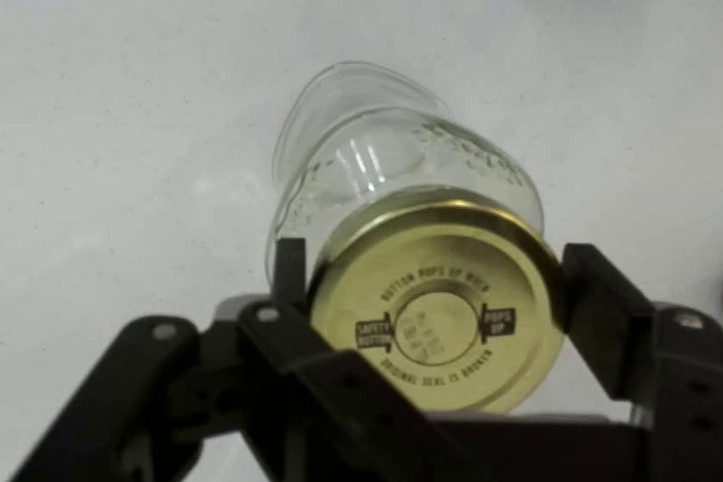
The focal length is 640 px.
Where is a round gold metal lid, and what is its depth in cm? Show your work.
Pixel: (433, 291)
Edge pixels: (343, 223), (548, 369)
Span in pixels = sqrt((548 - 343)^2 + (369 - 223)^2) = 252 px
Physical span ≈ 6.2 cm
Depth = focal length * physical span / span in pixels = 640 * 6.2 / 252 = 15.7 cm
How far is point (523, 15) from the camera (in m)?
0.307
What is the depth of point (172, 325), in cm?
11.3
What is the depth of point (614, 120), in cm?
32.7
